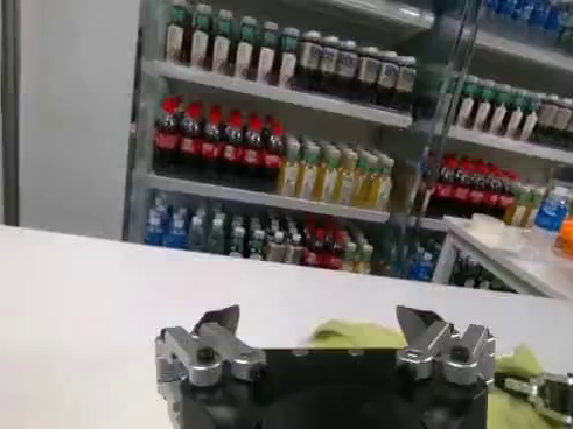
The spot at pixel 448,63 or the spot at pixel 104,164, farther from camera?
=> The spot at pixel 104,164.
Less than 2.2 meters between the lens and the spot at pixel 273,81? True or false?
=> True.
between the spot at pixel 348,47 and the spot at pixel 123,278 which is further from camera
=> The spot at pixel 348,47.
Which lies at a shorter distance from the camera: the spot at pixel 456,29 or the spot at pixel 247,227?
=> The spot at pixel 456,29.
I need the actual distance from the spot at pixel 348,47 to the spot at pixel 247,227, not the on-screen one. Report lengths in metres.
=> Approximately 0.7 meters.
